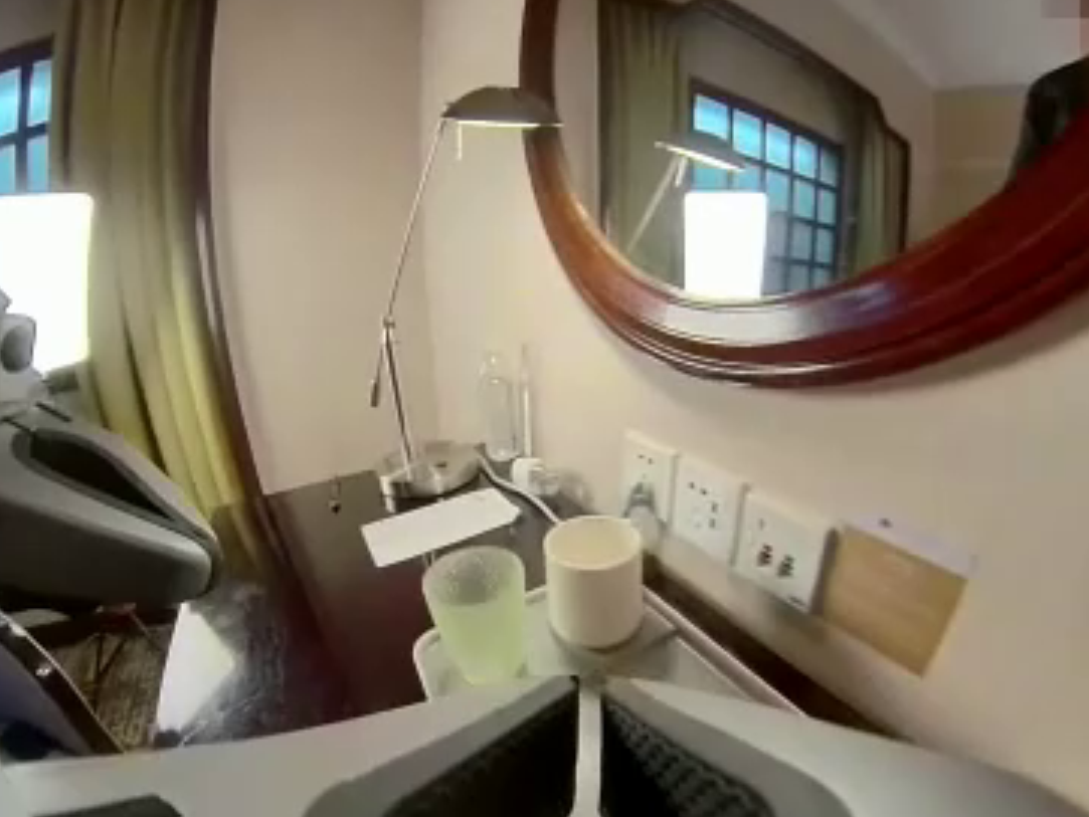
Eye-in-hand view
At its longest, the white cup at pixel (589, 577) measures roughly 0.12 metres.
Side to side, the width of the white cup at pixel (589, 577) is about 0.08 metres.
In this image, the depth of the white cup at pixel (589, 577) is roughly 0.35 metres.
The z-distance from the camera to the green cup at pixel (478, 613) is 0.32 metres.
